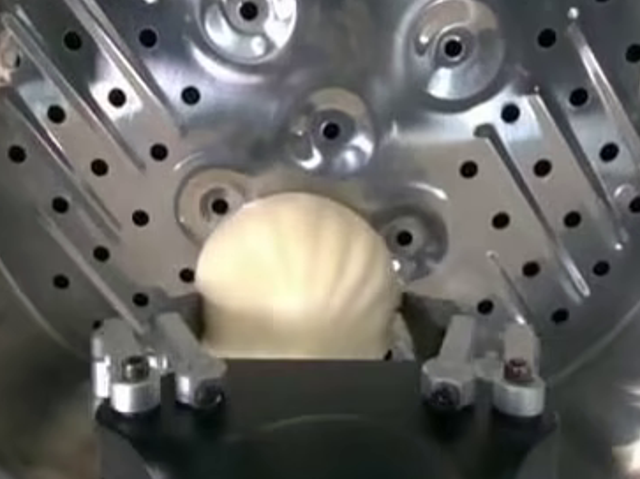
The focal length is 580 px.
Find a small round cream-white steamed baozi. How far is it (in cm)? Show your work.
Location: (297, 279)
Edges: (201, 275), (395, 275)
Size in the image = 395 - 201 = 194 px
Physical size: about 7.7 cm
Depth = focal length * physical size / size in the image = 580 * 7.7 / 194 = 23.0 cm
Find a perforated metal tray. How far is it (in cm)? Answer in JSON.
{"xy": [450, 141], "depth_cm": 21.2}
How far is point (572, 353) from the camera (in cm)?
23.1
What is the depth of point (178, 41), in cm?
20.5
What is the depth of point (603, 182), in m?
0.214
